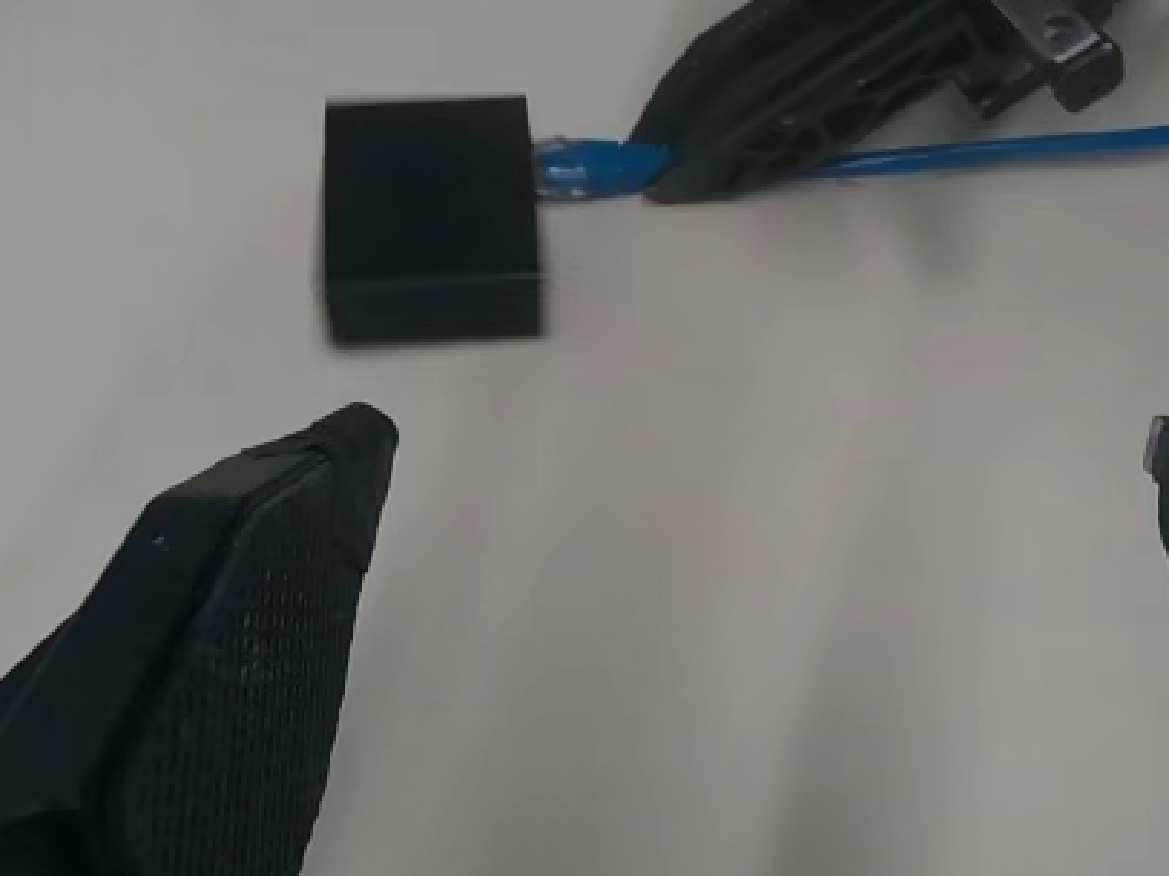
**width of the box at (426, 213)?**
approximately 1.7 in

**How far from the camera would you say the box at (426, 213) is?**
approximately 9.3 in

